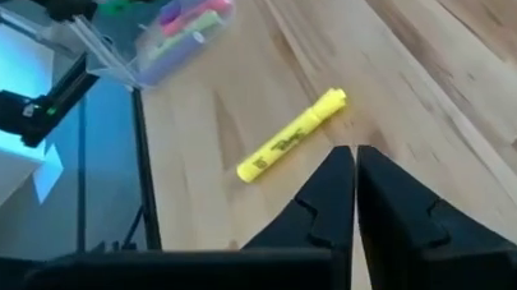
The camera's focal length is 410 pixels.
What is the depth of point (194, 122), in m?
0.48
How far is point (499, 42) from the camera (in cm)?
29.7
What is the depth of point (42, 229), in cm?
252.7
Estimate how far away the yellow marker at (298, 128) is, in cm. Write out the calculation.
Real span ≈ 12.2 cm
Edges: (240, 176), (343, 92)
Apparent span = √((343 - 240)² + (176 - 92)²) = 133 px
Depth = focal length × real span / apparent span = 410 × 12.2 / 133 = 37.6 cm
